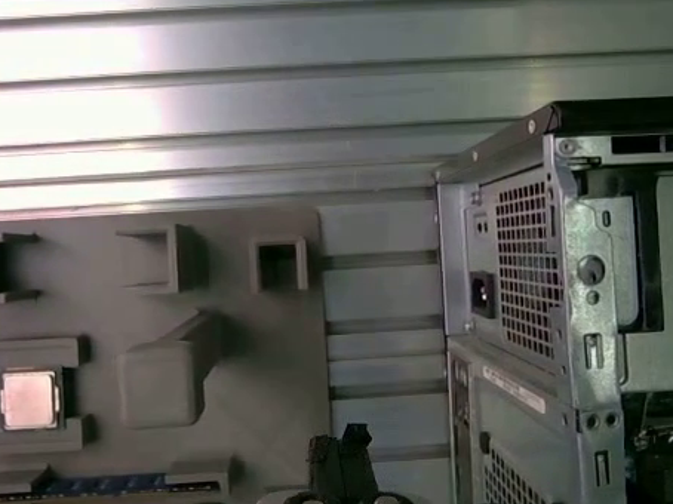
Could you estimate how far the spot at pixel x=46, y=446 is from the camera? Roughly 33.4 centimetres
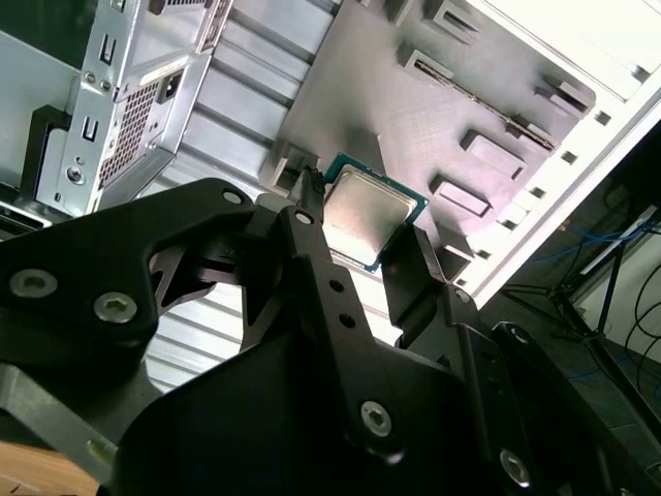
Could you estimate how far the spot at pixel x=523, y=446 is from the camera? Roughly 7.5 centimetres
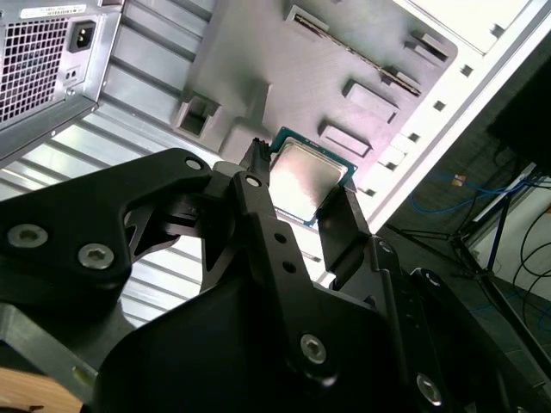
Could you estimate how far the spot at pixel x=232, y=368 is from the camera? Roughly 6.3 centimetres
